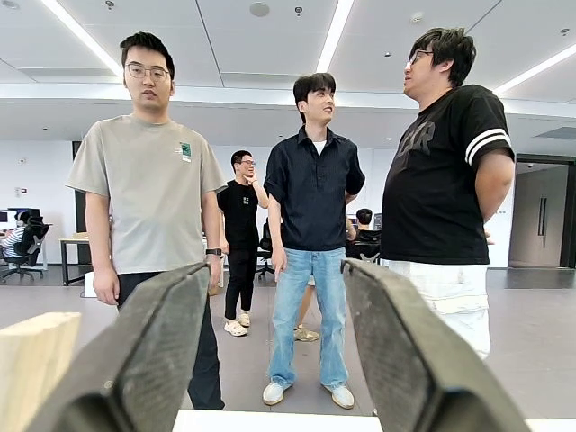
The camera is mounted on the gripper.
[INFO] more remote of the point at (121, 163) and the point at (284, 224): The point at (284, 224)
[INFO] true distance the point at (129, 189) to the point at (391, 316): 1034 mm
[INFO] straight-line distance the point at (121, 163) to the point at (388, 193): 949 mm
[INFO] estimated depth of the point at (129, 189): 922 mm
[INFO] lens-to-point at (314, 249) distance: 1422 mm
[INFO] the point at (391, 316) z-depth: 64 mm
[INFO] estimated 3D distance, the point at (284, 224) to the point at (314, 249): 208 mm
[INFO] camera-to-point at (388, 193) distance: 1033 mm
